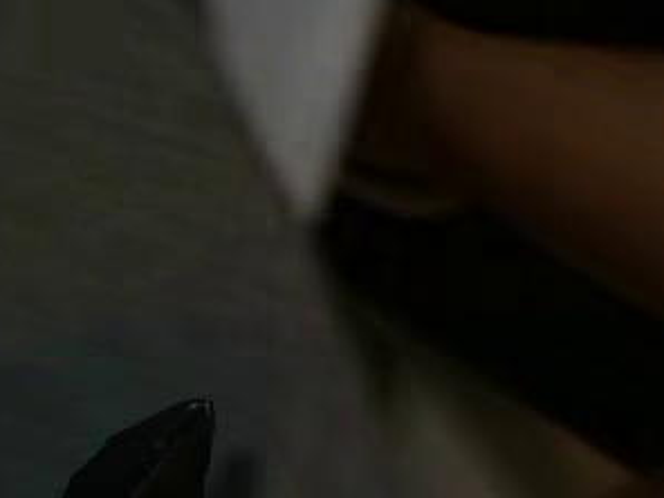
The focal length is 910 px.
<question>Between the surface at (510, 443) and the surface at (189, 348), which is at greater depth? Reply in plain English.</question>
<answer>The surface at (510, 443), I'd say.</answer>
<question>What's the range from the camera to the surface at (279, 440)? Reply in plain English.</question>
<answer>I'd estimate 14.6 cm.</answer>
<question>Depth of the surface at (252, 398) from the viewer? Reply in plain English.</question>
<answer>Roughly 14.4 cm from the viewpoint.</answer>
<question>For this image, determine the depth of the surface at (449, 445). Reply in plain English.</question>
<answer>Roughly 89.1 cm.</answer>
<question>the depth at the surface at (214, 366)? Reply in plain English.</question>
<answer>About 14.2 cm from the camera.</answer>
